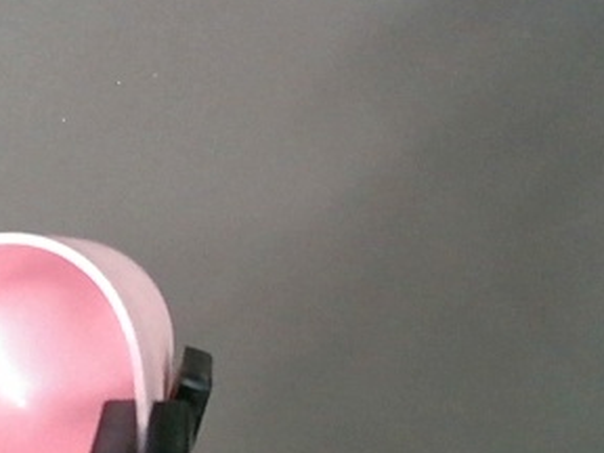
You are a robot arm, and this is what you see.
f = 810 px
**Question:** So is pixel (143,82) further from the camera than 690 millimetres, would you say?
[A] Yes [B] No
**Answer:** [B] No

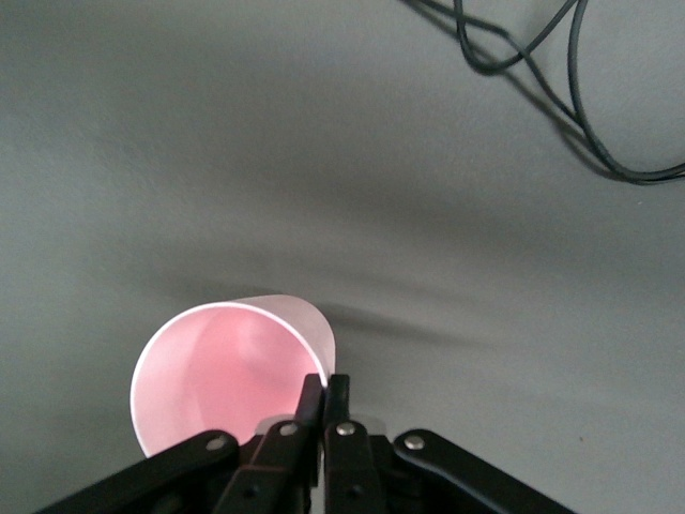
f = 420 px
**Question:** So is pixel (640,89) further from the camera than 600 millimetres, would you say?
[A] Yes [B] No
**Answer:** [B] No

